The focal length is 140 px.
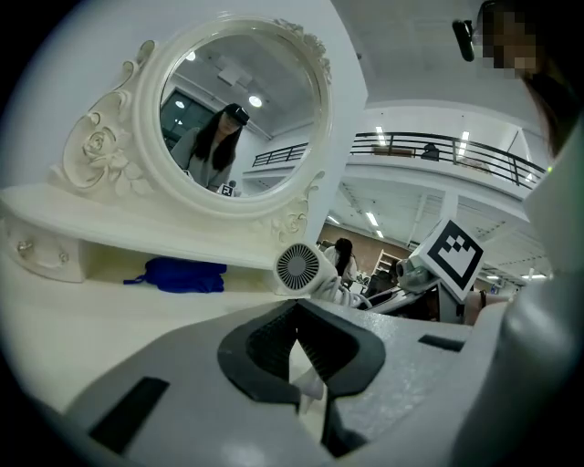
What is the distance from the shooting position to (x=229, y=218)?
0.300m

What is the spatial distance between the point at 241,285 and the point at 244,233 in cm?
13.4

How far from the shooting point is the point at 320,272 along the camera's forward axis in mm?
157

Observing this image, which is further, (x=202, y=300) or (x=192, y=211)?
(x=192, y=211)

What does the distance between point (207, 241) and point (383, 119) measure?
17.859 feet

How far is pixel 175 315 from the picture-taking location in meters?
0.148

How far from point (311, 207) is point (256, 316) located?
0.456m

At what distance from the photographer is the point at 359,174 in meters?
2.398

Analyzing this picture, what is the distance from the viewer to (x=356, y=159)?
7.896ft

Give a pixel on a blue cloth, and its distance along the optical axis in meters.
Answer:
(178, 274), 0.203 meters

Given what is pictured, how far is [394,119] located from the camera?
9.563ft

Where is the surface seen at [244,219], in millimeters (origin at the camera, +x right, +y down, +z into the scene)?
(-122, -33, 330)

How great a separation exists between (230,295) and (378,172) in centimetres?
277.7

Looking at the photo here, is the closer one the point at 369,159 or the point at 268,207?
the point at 268,207

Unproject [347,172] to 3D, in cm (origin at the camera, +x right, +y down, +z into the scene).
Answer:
(108.9, -121.6, 257.7)

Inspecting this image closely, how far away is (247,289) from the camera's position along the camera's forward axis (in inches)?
12.24

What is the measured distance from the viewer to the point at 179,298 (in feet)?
0.589

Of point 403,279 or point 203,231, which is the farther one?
point 203,231
